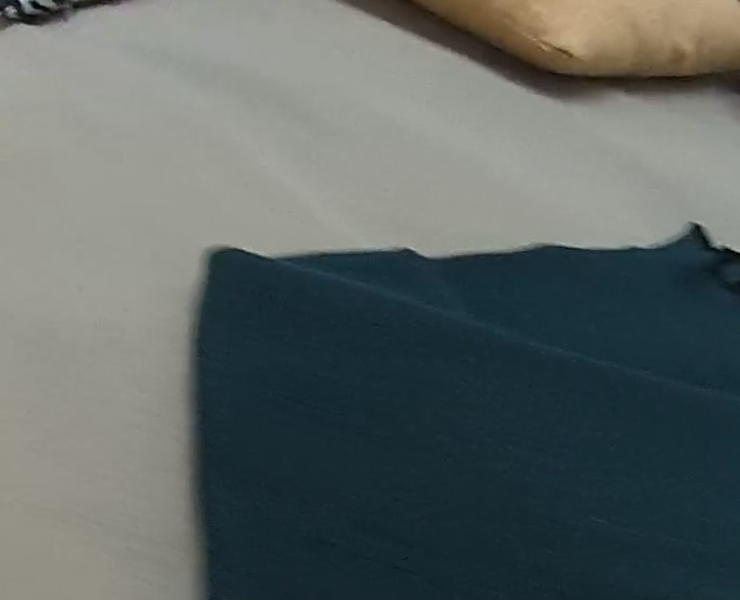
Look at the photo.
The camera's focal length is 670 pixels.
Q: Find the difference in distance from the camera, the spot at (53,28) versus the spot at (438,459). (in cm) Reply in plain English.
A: Estimated 28.0 cm.
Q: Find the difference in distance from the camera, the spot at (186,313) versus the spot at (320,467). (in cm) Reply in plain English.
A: Estimated 5.4 cm.
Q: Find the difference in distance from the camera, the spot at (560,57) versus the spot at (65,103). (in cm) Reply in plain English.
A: Estimated 6.3 cm.
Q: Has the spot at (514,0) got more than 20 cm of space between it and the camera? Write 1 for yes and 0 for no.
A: 1
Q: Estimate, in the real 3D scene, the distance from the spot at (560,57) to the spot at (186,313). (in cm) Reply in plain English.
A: Around 31.5 cm, point to point.
